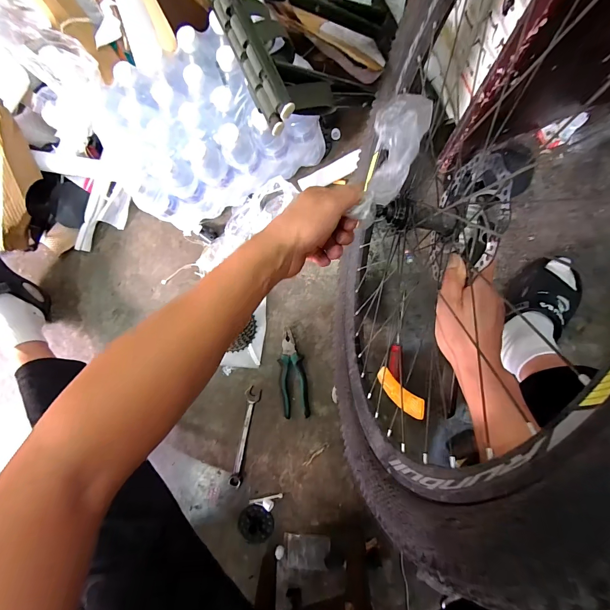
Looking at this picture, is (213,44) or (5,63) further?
(5,63)

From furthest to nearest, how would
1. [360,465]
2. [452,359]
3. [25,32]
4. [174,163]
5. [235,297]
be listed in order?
[25,32] > [174,163] > [360,465] > [452,359] > [235,297]

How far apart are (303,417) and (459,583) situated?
526 mm

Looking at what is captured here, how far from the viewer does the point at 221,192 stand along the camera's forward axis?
0.721 metres

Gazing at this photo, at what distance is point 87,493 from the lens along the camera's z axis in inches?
8.73

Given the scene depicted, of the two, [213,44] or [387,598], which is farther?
[387,598]

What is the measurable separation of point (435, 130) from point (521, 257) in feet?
1.052

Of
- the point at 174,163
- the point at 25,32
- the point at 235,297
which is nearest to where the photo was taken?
the point at 235,297

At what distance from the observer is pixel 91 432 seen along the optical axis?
227mm

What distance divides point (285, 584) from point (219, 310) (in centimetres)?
70.7

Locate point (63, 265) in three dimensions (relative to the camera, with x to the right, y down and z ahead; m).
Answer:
(-0.585, -0.095, 0.783)

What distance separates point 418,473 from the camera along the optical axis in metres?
0.290

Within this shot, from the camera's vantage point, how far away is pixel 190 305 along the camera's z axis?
0.904ft

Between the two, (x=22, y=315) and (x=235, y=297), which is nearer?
(x=235, y=297)

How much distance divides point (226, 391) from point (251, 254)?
502 millimetres

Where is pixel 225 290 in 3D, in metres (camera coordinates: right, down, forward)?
(-0.071, -0.013, 0.287)

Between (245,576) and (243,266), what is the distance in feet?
2.349

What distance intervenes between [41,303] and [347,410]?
751 millimetres

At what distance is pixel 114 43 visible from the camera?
683 millimetres

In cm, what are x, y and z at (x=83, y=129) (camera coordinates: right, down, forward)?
(-46.7, -37.1, 68.4)

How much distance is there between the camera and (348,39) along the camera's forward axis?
73.2 centimetres

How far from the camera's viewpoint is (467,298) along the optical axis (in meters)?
0.351

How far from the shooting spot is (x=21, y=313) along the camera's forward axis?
0.688 meters
